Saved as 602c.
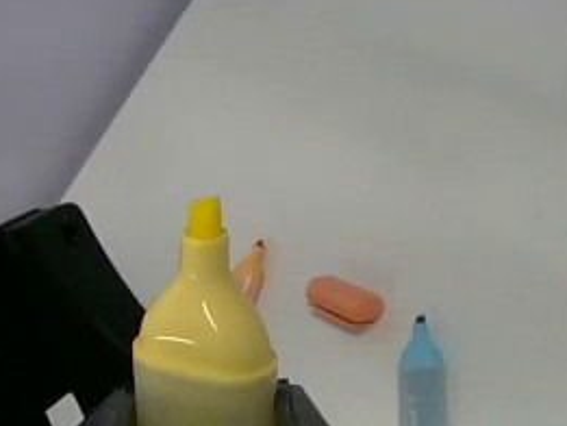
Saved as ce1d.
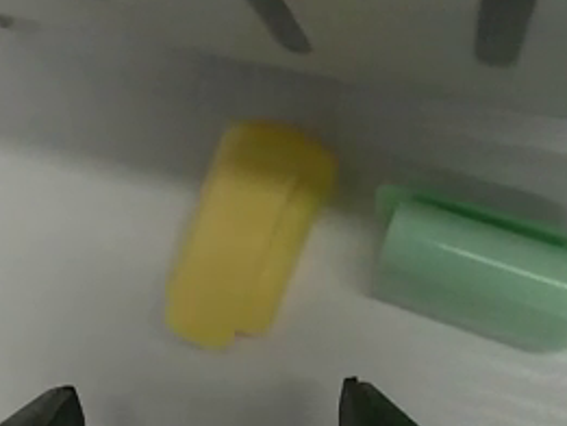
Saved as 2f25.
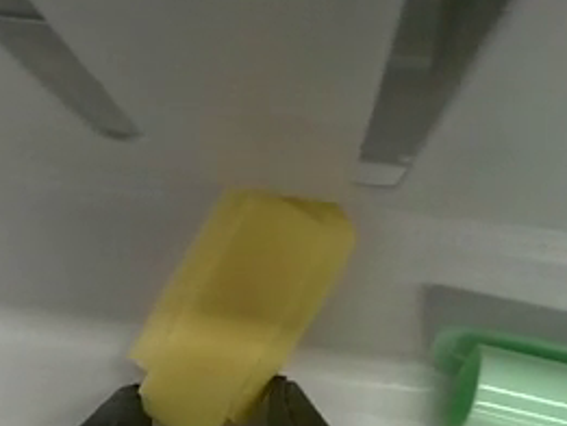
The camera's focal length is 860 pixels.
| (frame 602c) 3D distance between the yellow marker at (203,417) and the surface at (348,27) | 0.483 m |
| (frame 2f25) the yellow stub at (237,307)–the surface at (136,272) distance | 0.027 m |
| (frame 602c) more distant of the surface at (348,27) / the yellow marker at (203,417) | the surface at (348,27) |
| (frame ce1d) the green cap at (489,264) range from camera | 0.154 m |
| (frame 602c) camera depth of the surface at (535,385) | 0.385 m |
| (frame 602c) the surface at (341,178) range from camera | 0.526 m |
